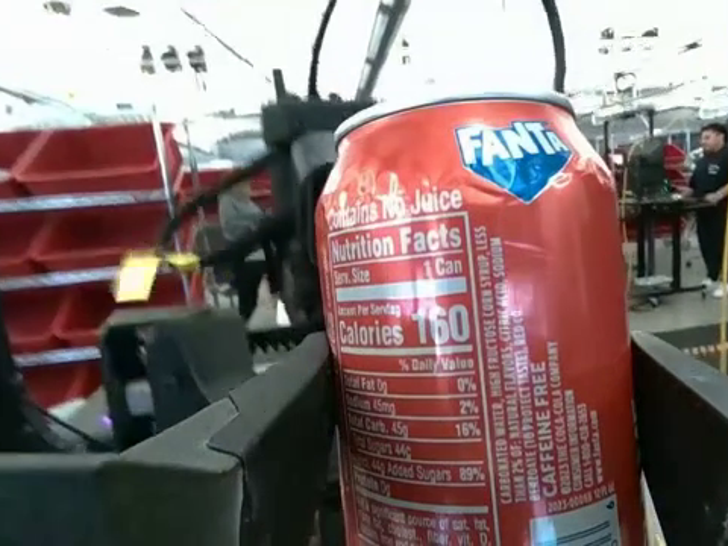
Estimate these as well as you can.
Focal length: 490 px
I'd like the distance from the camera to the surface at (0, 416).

Around 21.5 inches.

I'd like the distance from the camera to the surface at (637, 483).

Around 3.4 inches.

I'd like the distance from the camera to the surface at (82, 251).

Around 79.0 inches.

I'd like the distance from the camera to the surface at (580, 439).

Around 3.3 inches.

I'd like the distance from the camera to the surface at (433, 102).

Around 3.6 inches.

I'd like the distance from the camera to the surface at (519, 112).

Around 3.6 inches.

